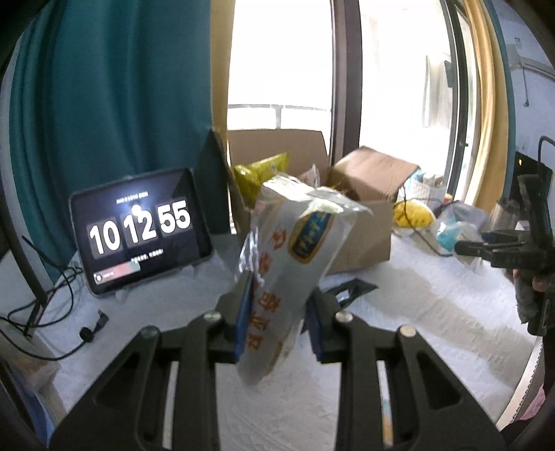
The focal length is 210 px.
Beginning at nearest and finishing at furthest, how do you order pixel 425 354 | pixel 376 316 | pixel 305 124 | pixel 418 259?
1. pixel 425 354
2. pixel 376 316
3. pixel 418 259
4. pixel 305 124

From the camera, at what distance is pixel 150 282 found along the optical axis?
0.32 metres

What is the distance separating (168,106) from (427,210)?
2.134ft

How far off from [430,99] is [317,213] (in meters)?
1.94

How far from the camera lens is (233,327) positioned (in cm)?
7.2

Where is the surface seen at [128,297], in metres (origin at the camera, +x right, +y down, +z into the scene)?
(-0.244, 0.121, 0.276)

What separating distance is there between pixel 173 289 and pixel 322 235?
31.0 centimetres

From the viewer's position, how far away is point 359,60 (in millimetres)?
442

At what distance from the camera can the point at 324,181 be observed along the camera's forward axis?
0.56 m

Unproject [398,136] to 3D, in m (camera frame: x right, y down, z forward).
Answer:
(1.313, -0.949, 1.872)

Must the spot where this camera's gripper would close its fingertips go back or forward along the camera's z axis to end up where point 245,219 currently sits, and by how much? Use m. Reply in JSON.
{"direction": "forward", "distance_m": 0.166}

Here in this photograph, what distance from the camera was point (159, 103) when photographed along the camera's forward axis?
0.28m

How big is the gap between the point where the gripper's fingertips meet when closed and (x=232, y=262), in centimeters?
27.5

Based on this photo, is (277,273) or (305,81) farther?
(305,81)

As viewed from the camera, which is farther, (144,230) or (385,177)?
(385,177)

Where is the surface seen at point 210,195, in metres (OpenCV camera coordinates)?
(-0.136, -0.061, 0.425)

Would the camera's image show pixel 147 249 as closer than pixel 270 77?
Yes

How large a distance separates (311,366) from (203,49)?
1.631 feet

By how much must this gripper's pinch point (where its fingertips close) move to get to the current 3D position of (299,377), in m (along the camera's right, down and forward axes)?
(0.028, 0.141, 0.068)

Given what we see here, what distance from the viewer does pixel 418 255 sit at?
40.4cm

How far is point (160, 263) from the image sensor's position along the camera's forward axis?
32.5 centimetres

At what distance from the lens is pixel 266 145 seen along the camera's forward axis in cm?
50.5

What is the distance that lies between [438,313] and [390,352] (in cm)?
32.1

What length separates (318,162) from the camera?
1.788 feet

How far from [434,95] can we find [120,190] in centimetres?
207.0

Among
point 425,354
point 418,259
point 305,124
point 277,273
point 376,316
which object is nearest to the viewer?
point 425,354

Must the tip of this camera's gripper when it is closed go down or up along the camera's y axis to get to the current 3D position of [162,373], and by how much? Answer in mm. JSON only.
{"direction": "down", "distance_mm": 19}
